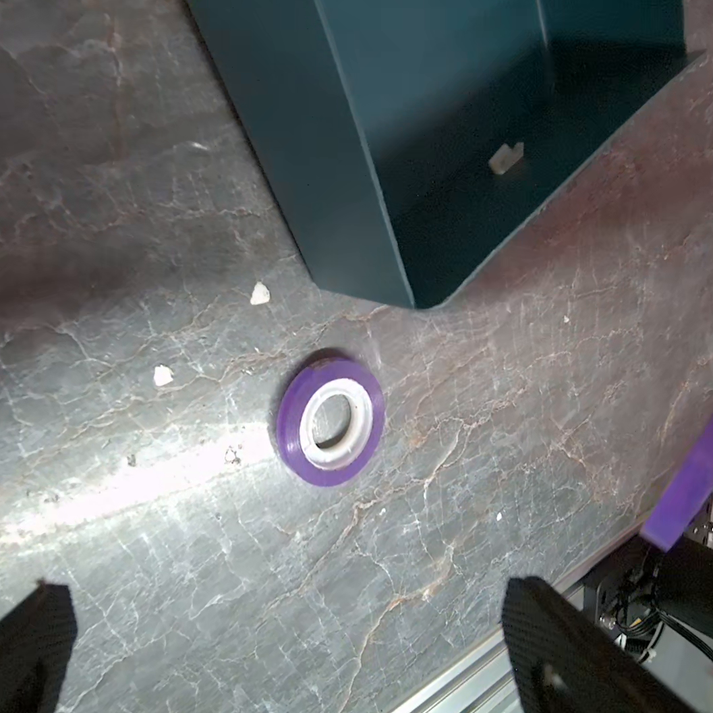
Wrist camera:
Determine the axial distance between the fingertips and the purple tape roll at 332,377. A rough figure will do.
In the pointing direction, the distance still to close between the jaws and the purple tape roll at 332,377 is 4 inches.
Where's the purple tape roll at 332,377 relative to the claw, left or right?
To line up with the purple tape roll at 332,377, the gripper must shift right.
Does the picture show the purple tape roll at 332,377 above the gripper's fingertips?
Yes.
